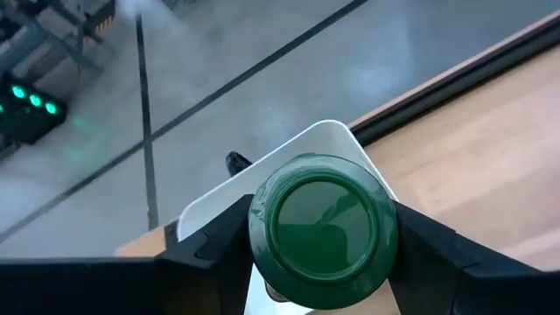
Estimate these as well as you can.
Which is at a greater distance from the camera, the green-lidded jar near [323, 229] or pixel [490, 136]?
pixel [490, 136]
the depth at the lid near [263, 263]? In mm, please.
about 80 millimeters
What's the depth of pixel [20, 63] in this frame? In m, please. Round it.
about 2.51 meters
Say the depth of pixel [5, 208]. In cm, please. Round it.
about 246 centimeters
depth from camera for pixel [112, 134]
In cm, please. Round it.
about 220 centimeters
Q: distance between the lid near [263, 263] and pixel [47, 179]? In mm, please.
about 3006 millimeters
